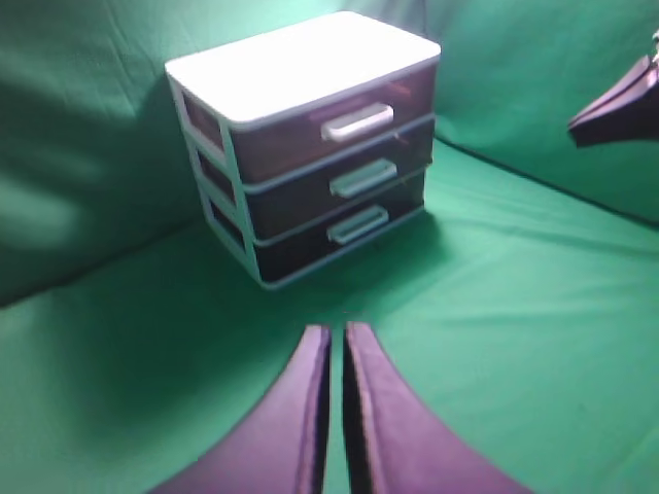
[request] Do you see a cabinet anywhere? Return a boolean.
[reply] true
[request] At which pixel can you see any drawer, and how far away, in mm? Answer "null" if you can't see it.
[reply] (340,124), 667 mm
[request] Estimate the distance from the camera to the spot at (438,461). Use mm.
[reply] 68
